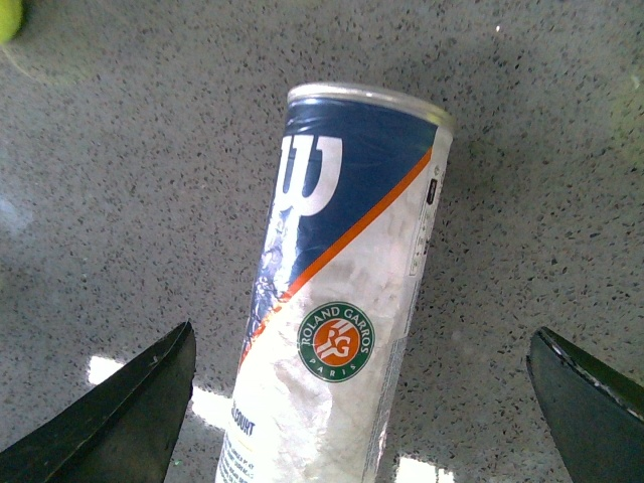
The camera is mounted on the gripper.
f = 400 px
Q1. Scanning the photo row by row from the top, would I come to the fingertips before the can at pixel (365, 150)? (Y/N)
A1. N

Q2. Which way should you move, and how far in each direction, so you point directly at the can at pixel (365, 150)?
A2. 0.7 cm to the right / 2.9 cm up

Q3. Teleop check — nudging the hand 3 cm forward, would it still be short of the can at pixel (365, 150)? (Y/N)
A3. Y

